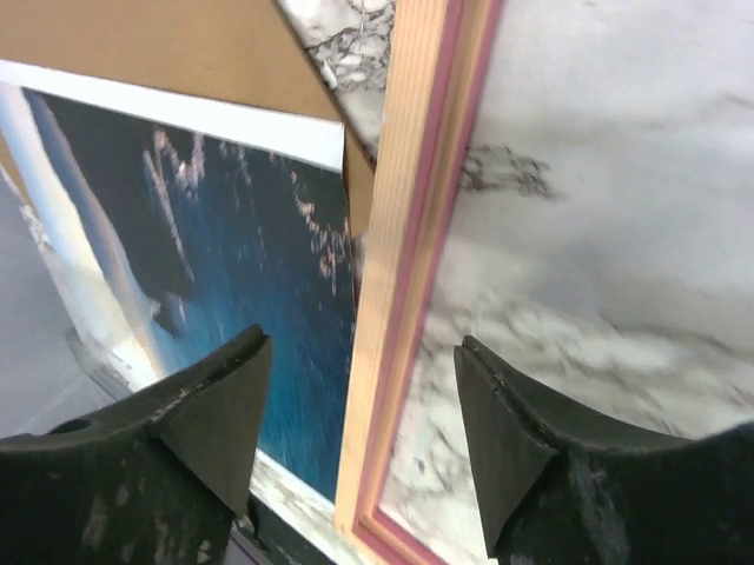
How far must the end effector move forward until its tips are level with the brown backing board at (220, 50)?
The approach depth from the fingertips to the brown backing board at (220, 50) is about 0.116 meters.
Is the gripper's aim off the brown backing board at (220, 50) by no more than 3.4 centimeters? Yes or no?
no
